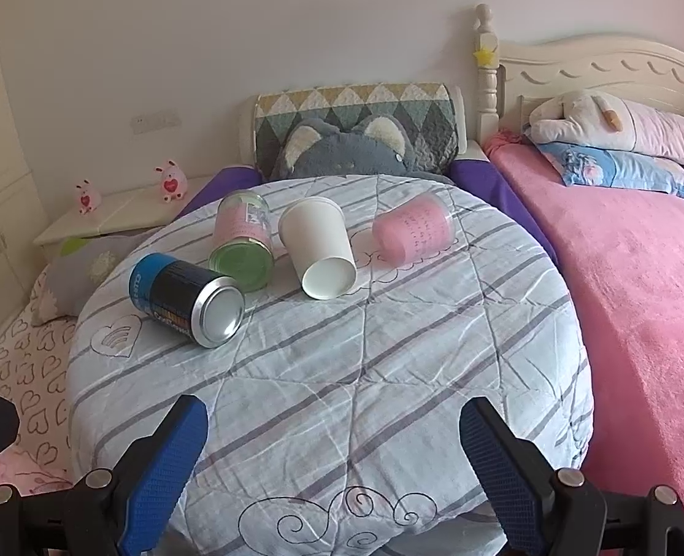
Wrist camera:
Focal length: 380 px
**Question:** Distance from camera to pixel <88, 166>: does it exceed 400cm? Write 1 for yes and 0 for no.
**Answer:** 0

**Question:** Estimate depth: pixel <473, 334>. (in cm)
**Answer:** Maybe 29.8cm.

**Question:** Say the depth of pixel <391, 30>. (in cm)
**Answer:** About 110.8cm.

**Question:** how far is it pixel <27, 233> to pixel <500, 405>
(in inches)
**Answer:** Best guess: 89.0in.

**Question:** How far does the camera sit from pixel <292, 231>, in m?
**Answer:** 0.374m from the camera.

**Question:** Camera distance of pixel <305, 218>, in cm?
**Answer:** It's about 37.1cm away.

